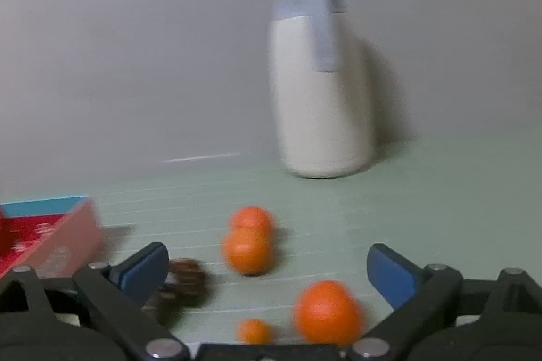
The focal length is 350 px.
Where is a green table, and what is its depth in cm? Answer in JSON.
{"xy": [489, 202], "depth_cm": 32.6}
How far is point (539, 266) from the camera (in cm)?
21.2
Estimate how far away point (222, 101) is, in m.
0.59
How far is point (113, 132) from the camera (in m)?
0.62
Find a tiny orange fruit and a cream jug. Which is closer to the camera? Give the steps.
Tiny orange fruit: pixel (254, 331), depth ≈ 20.7 cm
Cream jug: pixel (320, 109), depth ≈ 44.0 cm
Comparison: 20.7 < 44.0
Closer to the camera: tiny orange fruit
